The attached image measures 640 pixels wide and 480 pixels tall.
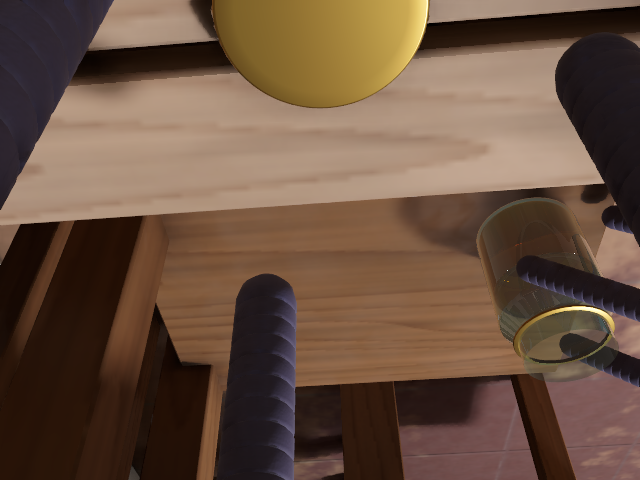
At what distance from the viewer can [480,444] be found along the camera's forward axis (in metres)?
1.44

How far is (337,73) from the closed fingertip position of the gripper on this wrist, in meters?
0.06

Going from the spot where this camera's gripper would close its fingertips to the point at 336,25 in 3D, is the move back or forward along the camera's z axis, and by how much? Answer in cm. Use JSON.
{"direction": "forward", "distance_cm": 4.0}

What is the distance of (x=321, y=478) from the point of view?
60.98 inches

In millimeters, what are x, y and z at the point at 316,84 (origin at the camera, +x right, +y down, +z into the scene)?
(-1, -49, 192)

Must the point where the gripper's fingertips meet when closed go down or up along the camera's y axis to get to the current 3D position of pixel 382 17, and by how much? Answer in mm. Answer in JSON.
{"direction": "up", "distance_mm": 36}

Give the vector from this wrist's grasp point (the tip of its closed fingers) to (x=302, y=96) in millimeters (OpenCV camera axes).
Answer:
(-6, -18, 56)

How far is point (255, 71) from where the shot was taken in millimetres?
188

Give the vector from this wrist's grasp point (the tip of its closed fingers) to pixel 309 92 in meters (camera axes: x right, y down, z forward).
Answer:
(-0.004, -0.019, 0.055)

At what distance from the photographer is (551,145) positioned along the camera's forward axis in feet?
0.75

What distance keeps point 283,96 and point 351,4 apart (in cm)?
3.6

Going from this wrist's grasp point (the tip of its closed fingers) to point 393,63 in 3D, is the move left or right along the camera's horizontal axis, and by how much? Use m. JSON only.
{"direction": "right", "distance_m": 0.022}

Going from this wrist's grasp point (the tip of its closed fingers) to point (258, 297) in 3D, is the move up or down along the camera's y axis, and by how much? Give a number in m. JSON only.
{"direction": "down", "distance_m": 0.043}

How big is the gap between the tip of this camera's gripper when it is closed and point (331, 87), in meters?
0.06

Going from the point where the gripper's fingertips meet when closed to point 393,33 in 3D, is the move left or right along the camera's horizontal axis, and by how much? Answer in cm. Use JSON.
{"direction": "right", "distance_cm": 2.1}

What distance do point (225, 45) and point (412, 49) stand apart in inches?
2.20

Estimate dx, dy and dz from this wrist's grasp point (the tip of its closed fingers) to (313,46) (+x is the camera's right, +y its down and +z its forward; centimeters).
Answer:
(-0.2, -3.0, 4.4)

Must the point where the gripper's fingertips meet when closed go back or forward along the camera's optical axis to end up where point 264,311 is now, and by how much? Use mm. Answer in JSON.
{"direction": "forward", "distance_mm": 20}

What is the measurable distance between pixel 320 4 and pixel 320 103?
0.03 meters

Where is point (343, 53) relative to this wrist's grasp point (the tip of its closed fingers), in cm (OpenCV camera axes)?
(0.7, -2.8, 4.6)
